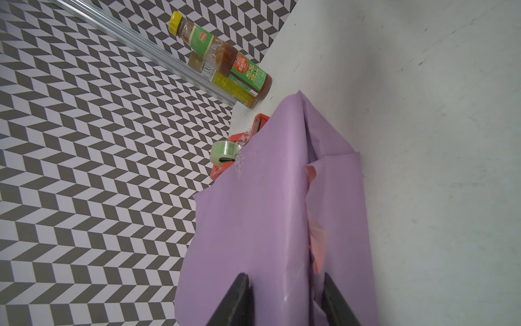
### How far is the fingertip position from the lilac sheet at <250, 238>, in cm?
About 2.9 centimeters straight-line.

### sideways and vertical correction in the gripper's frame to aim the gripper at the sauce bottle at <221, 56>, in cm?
You'd move 9.7 centimeters left and 11.8 centimeters up.

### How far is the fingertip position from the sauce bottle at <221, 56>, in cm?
About 38.5 centimeters straight-line.

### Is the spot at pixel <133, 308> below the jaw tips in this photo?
Yes.

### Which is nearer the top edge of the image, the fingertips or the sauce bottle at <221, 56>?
The sauce bottle at <221, 56> is closer to the top edge than the fingertips.

